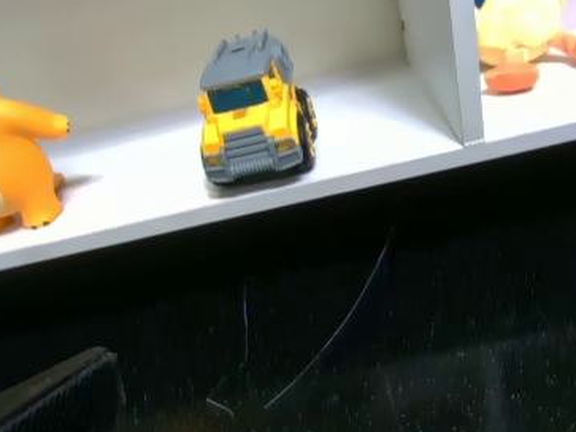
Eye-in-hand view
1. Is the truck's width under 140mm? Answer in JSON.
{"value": true}
